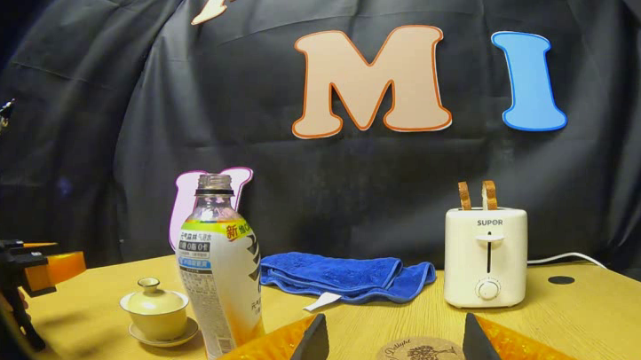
The nearer to the camera, of the cream toaster at (x=485, y=257) and the folded blue terry-cloth towel at (x=344, y=275), is the cream toaster.
The nearer to the camera, of the spot at (x=178, y=253) and the round brown cork coaster at (x=420, y=357), is the spot at (x=178, y=253).
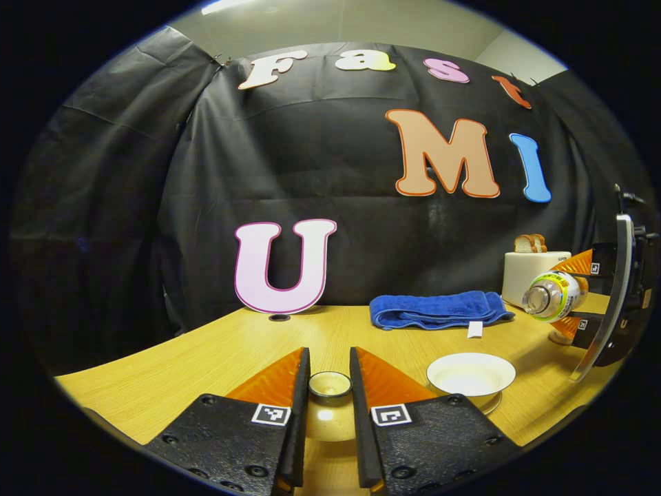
The nearer to the camera, of the folded blue towel at (x=438, y=308) and the wooden table at (x=202, y=365), is the wooden table.
The nearer to the camera, of the spot at (x=356, y=194) and the spot at (x=465, y=333), is the spot at (x=465, y=333).
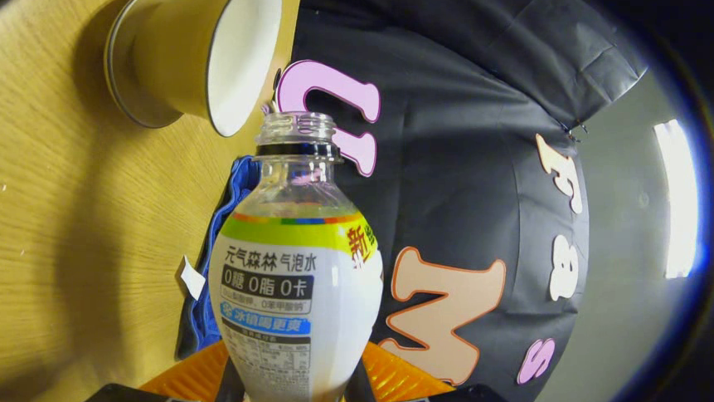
The nearer to the camera, of the spot at (x=488, y=70) and the spot at (x=177, y=292), is the spot at (x=177, y=292).
The nearer to the camera, of the spot at (x=342, y=252) and the spot at (x=119, y=306), is the spot at (x=342, y=252).
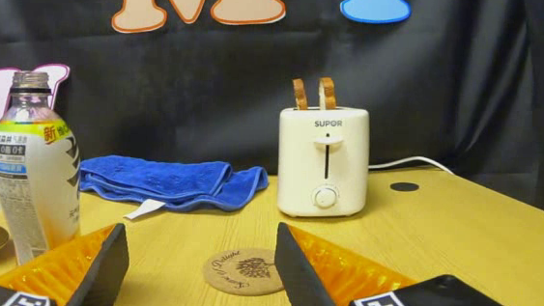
The nearer to the camera, of the round cork coaster at (x=246, y=271) and the white toaster at (x=324, y=160), is the round cork coaster.
The nearer to the camera, of the spot at (x=383, y=157) and the spot at (x=352, y=214), is the spot at (x=352, y=214).
